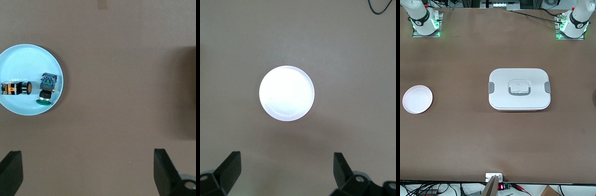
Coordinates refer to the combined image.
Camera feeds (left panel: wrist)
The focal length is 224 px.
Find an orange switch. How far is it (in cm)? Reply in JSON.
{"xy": [14, 88], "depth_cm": 54.4}
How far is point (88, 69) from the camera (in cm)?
57.7
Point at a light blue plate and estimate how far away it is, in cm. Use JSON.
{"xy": [26, 59], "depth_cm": 57.0}
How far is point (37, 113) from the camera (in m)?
0.569
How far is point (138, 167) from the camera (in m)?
0.612
